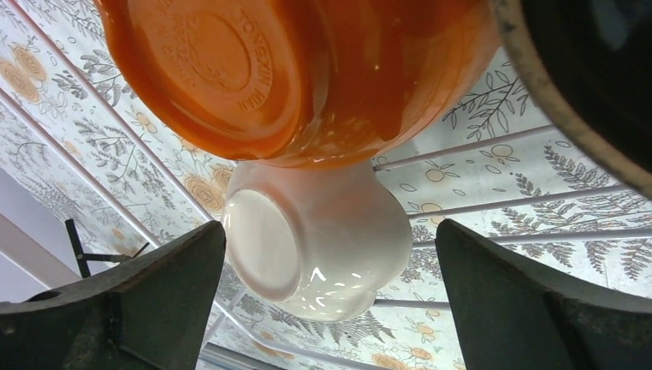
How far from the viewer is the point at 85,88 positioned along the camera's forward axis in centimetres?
26.4

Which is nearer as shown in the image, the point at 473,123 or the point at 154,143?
the point at 473,123

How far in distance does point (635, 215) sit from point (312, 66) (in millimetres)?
151

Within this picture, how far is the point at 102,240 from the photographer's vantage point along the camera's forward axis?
50.0cm

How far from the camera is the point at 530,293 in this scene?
0.078 metres

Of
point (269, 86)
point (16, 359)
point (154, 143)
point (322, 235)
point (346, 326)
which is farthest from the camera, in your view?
point (346, 326)

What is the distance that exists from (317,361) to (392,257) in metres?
0.348

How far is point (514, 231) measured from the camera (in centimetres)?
18.0

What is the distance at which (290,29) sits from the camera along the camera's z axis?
0.229ft

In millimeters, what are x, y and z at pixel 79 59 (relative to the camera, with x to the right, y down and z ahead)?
(-163, -83, 244)

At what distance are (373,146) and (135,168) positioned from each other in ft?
0.889

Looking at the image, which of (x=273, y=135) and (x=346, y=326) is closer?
(x=273, y=135)

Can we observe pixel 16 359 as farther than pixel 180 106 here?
No

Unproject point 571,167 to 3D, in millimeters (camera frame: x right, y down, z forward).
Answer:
(98, -7, 145)

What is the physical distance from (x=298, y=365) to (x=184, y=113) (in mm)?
467

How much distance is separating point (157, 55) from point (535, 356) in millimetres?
109

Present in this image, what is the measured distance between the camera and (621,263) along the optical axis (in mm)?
164

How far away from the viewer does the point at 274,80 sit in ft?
0.258

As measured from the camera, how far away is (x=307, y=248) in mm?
141

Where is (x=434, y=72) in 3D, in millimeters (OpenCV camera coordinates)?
(28, -29, 93)

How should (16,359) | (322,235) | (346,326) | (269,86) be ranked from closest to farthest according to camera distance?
(16,359) < (269,86) < (322,235) < (346,326)

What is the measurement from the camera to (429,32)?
0.084m

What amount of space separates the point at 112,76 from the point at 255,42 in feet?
0.692
